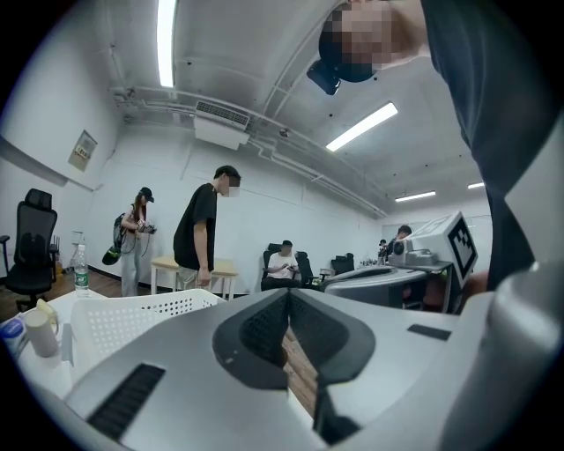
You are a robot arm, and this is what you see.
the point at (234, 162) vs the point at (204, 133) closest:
the point at (204, 133)
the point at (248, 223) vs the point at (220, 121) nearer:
the point at (220, 121)
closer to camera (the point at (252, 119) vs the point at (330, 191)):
the point at (252, 119)
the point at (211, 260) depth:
0.91 m
